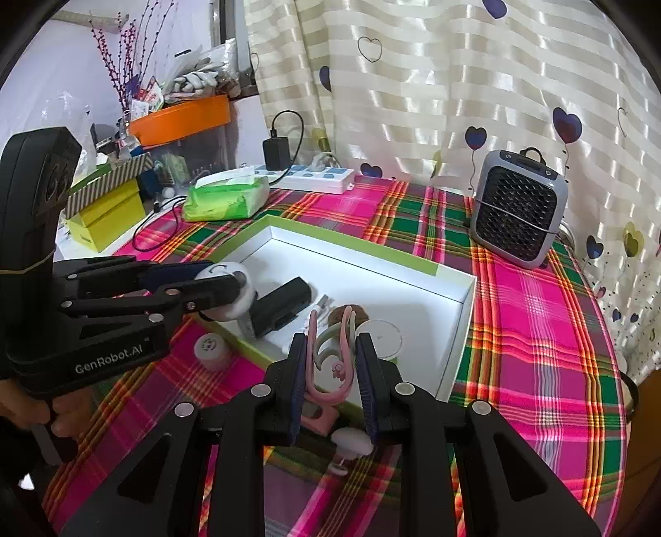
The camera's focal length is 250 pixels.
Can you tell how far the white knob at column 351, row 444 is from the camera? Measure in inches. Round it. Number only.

5

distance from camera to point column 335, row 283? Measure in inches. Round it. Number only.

10

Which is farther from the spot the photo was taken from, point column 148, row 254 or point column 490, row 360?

point column 148, row 254

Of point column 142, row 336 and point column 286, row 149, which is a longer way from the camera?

point column 286, row 149

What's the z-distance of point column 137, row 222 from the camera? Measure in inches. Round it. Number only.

16

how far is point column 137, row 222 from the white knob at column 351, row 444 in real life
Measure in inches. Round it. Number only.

22

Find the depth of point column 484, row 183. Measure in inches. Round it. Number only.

10

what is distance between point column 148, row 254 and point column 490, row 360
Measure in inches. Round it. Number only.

18

